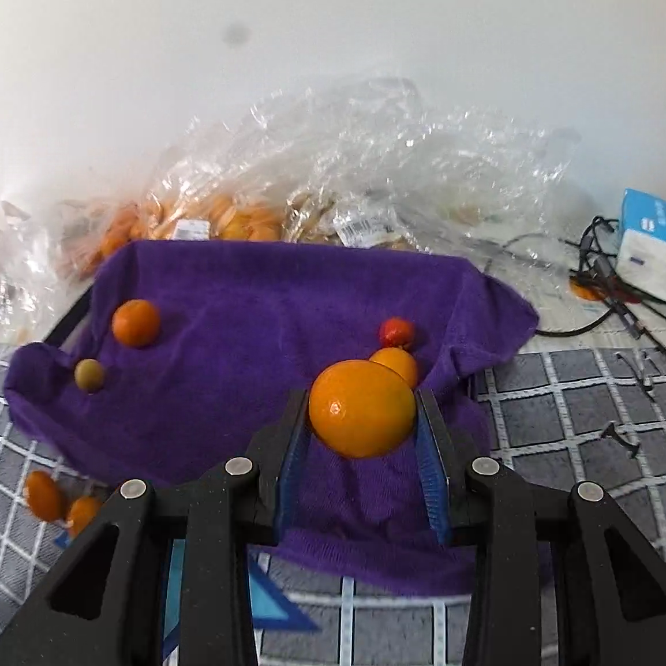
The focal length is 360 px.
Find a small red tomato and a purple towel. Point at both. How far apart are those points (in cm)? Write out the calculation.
Small red tomato: at (398, 333), depth ~ 22.0 cm
Purple towel: at (254, 318), depth ~ 26.1 cm
Offset across the image ~ 10.5 cm
Depth offset = 26.1 - 22.0 = 4.1 cm
Total distance = sqrt(offset across the image**2 + depth offset**2) = sqrt(10.5**2 + 4.1**2) = 11.3 cm
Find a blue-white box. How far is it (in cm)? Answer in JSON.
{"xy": [658, 255], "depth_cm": 24.0}
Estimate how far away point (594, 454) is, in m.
0.161
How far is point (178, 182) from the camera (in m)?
0.335
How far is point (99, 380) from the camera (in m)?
0.206
